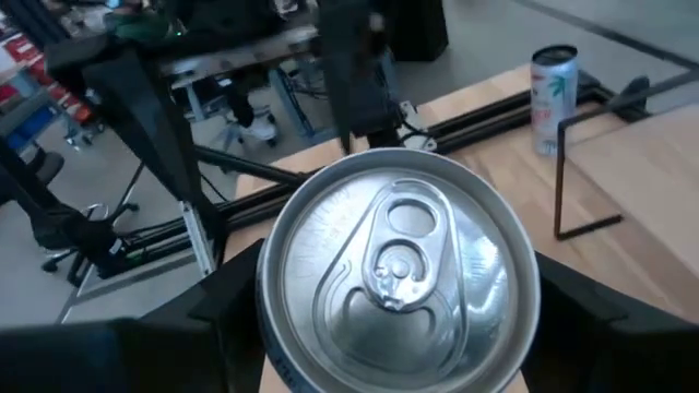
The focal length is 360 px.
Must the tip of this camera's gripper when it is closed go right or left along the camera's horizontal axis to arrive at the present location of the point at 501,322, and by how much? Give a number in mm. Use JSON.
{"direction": "right", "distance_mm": 22}

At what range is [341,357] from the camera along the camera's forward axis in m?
0.069

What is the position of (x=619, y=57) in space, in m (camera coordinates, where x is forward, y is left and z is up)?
(1.938, -1.498, 0.761)

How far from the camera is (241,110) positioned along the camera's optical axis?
2.292 metres

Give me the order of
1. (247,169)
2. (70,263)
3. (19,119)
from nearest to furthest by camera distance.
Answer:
(247,169)
(70,263)
(19,119)

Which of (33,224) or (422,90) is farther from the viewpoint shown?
(422,90)

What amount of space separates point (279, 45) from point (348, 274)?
168 mm

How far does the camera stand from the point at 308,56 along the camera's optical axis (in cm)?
21.3

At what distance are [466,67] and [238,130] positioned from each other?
1.666 meters

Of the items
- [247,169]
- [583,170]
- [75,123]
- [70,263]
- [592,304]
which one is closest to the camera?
[592,304]

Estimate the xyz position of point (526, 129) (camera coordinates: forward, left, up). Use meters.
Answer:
(0.614, -0.310, 0.114)

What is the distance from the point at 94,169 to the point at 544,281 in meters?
4.259

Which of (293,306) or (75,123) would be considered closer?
(293,306)

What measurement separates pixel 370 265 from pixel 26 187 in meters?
0.786

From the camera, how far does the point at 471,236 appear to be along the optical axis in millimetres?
79

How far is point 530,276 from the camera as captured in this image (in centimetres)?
7.7

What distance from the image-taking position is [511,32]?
8.468 ft

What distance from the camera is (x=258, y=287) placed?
0.248 feet

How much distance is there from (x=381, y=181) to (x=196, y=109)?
2534 millimetres

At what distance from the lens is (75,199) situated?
310.5 centimetres

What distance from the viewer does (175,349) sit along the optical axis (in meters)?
0.053

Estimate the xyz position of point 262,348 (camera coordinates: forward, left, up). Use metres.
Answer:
(0.088, 0.021, -0.038)

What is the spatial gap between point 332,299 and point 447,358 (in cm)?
2.5

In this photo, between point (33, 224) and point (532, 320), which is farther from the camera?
point (33, 224)

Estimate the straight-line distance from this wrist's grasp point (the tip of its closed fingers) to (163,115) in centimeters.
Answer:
13.3

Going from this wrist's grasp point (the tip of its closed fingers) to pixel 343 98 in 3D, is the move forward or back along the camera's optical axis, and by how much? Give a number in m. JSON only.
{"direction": "forward", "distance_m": 0.072}

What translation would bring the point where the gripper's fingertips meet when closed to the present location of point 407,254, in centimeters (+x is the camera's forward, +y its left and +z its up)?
(-3.5, -0.2, 0.6)
